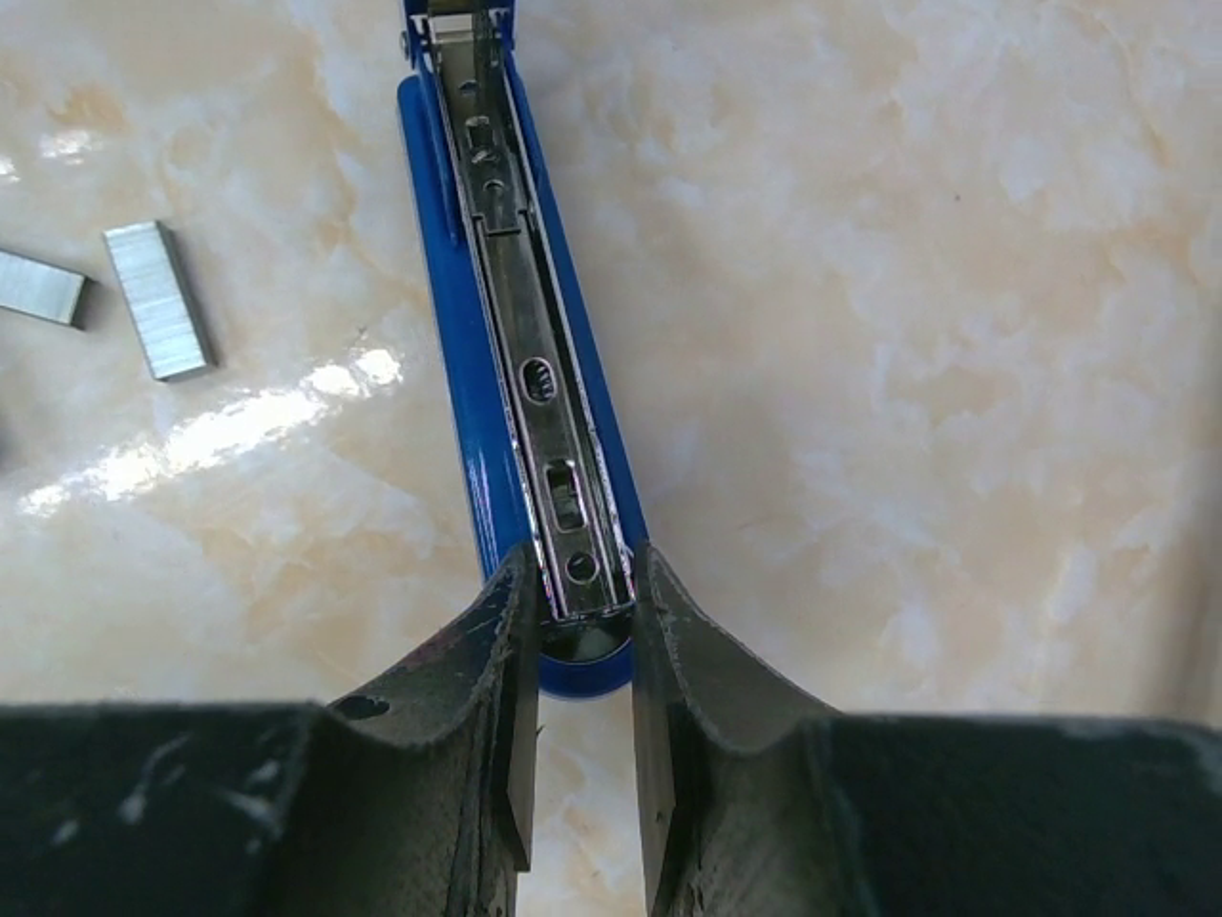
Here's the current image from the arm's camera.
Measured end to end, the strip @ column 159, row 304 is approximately 3.6 centimetres.
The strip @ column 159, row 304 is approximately 1.3 centimetres in width.
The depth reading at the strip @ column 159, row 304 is 17.2 centimetres.
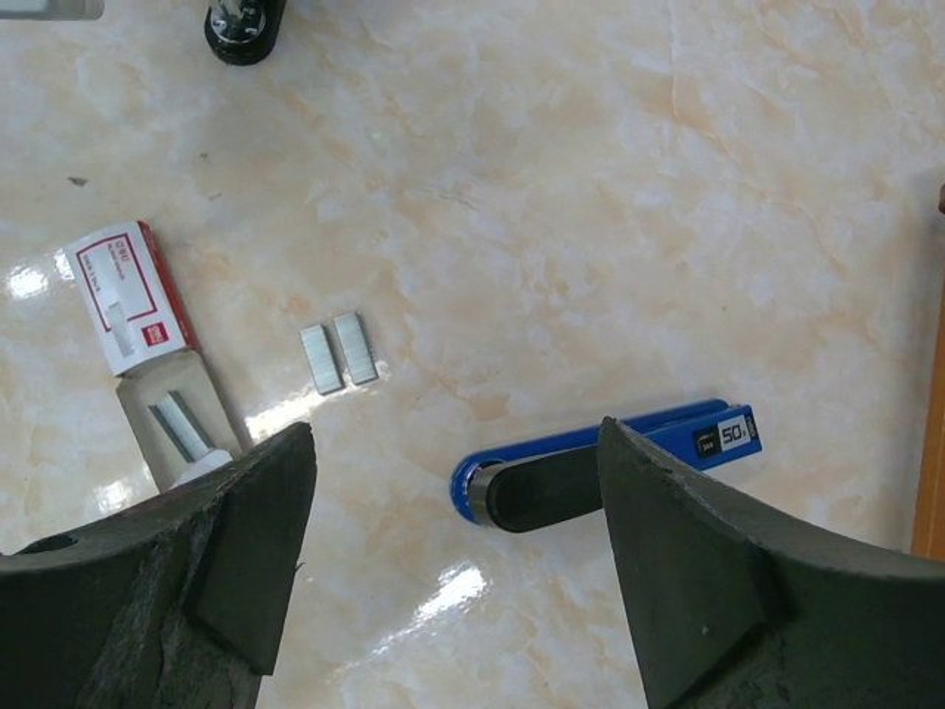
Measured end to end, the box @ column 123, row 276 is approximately 6.8 centimetres.
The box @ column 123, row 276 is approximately 3.9 centimetres in width.
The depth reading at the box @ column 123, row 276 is 27.6 centimetres.
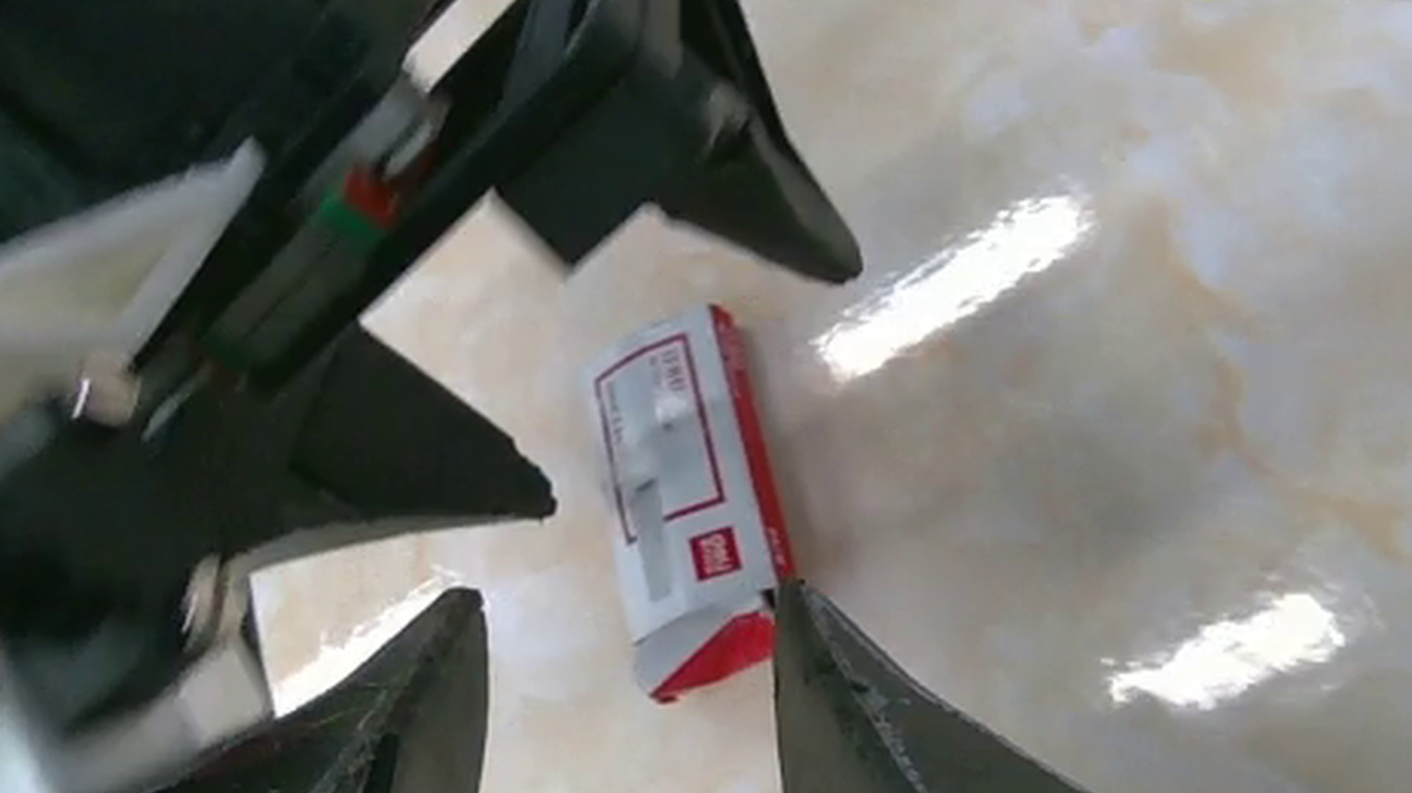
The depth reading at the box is 26.4 centimetres.
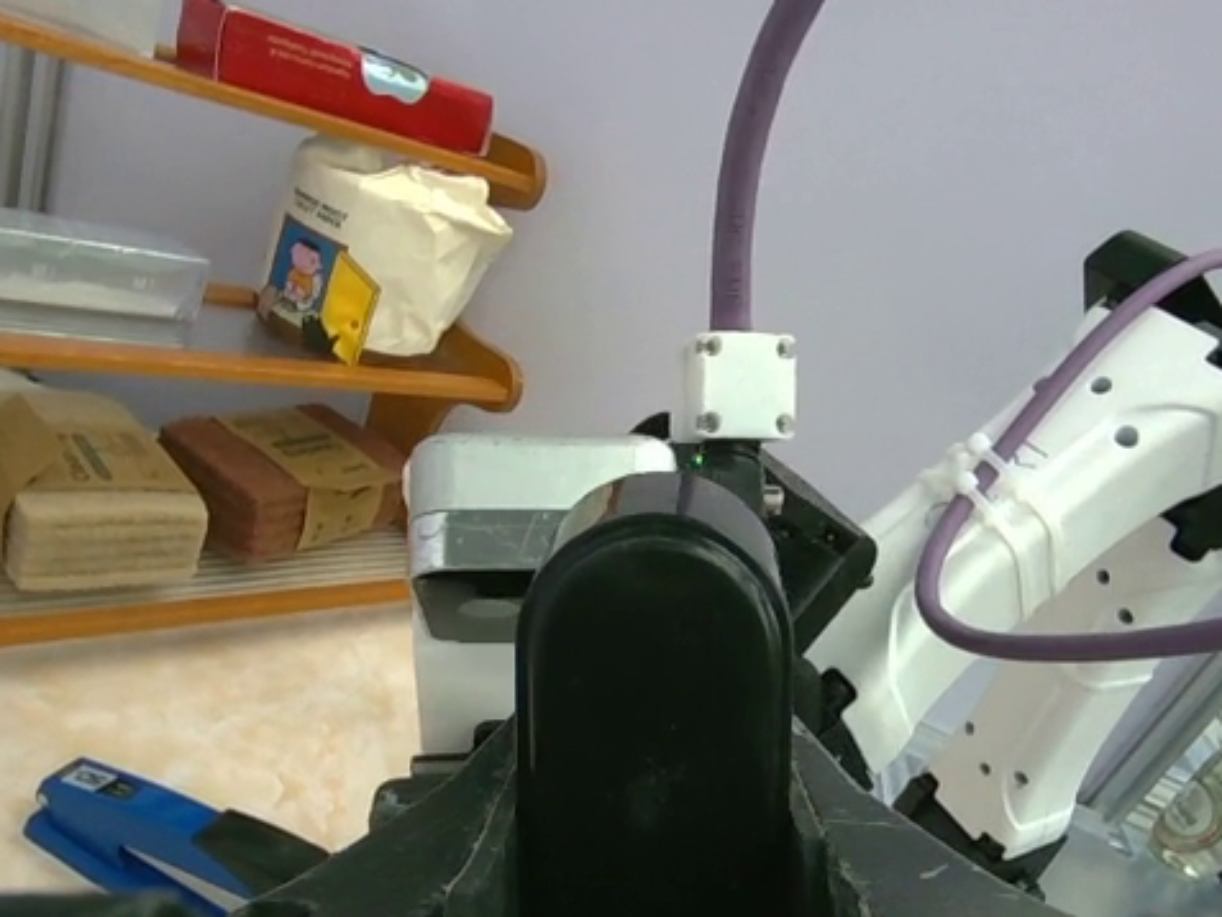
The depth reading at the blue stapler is 43.8 centimetres.
